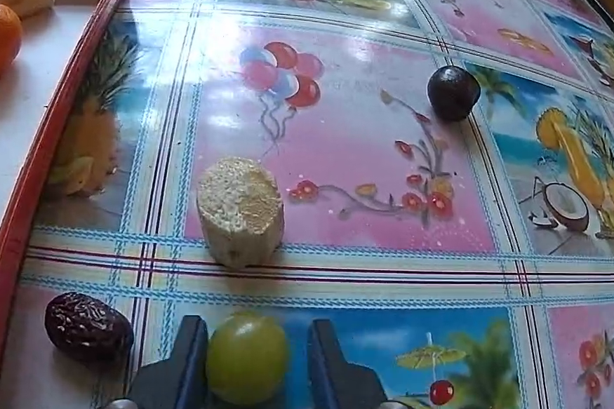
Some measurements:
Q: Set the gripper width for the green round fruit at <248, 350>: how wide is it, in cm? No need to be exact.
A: 2
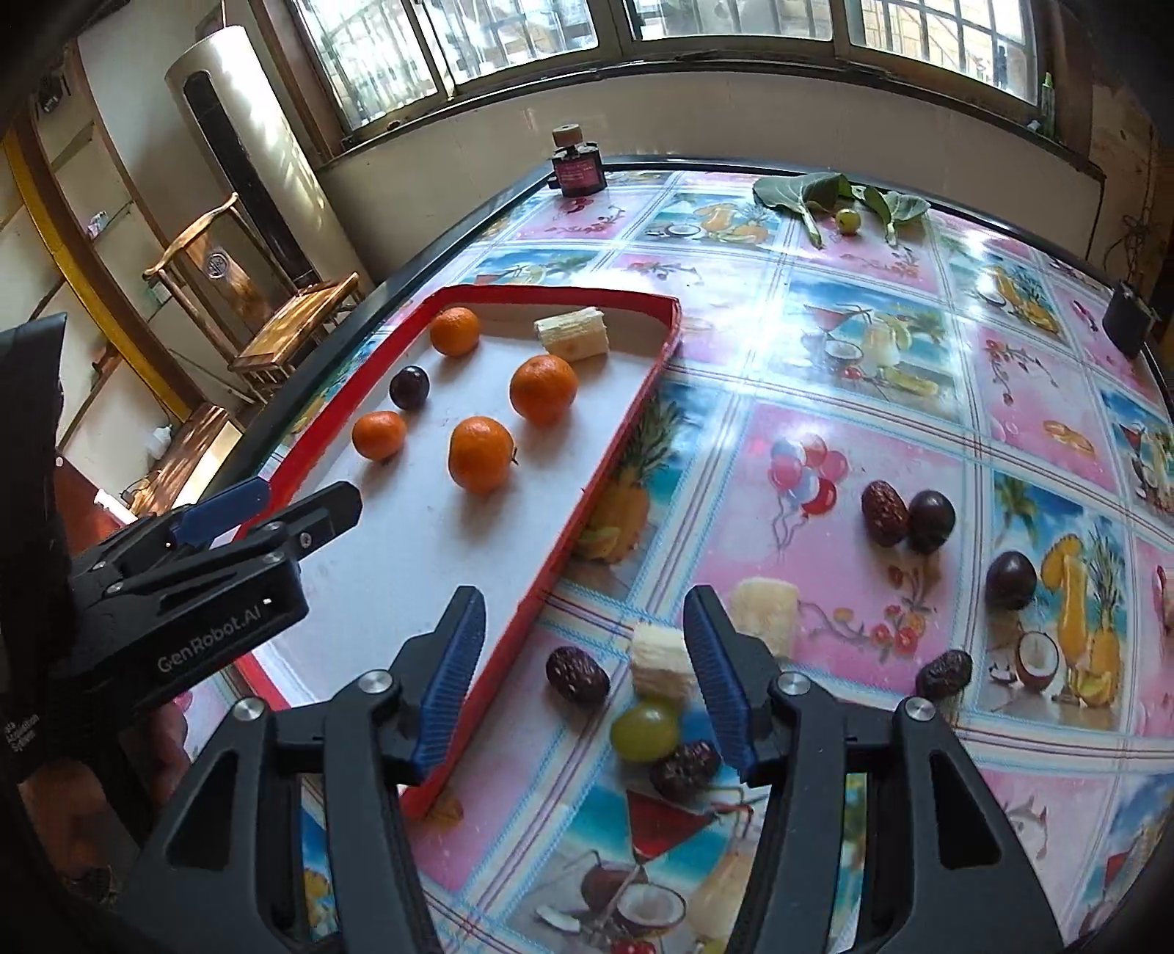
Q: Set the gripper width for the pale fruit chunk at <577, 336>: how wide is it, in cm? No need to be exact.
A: 4
